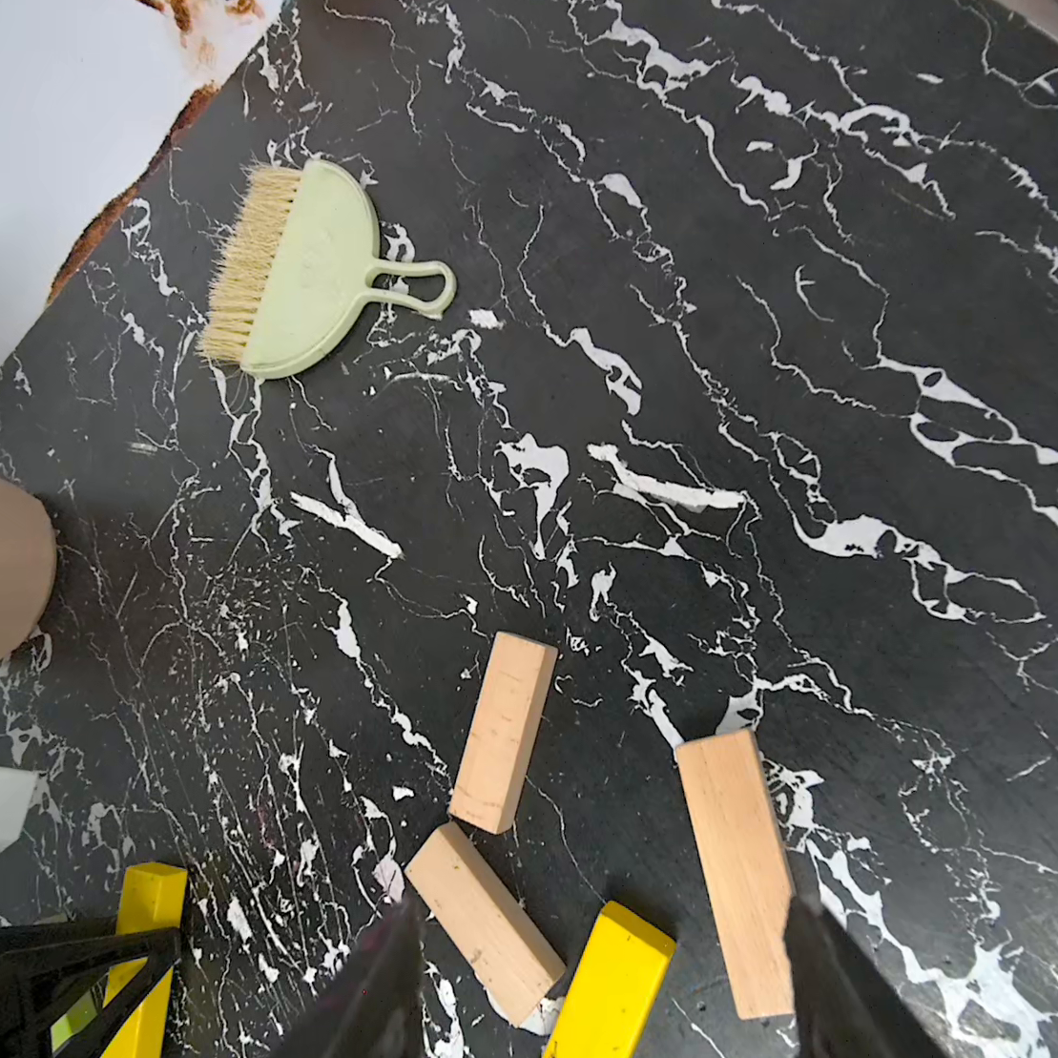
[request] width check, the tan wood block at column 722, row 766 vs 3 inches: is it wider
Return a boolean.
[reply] false
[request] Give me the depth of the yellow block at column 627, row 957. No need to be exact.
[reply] about 9 inches
